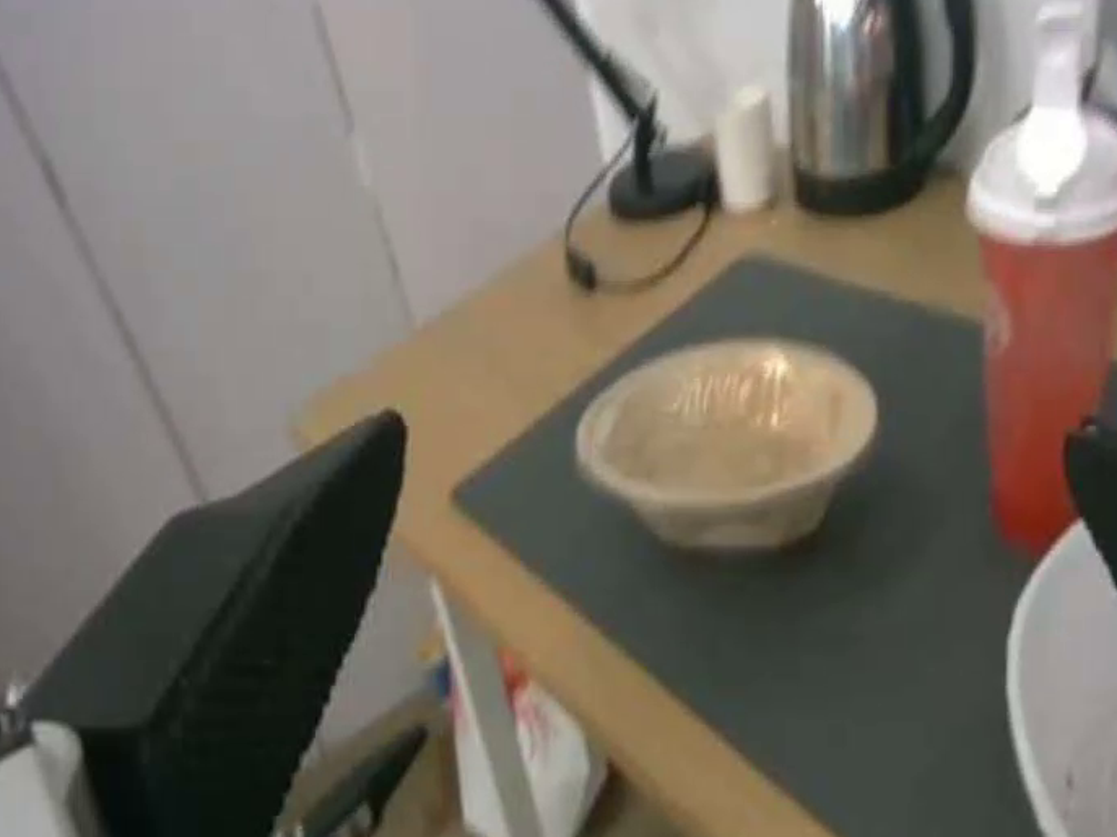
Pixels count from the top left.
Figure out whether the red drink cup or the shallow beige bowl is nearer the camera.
the red drink cup

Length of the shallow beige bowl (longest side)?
20.5 cm

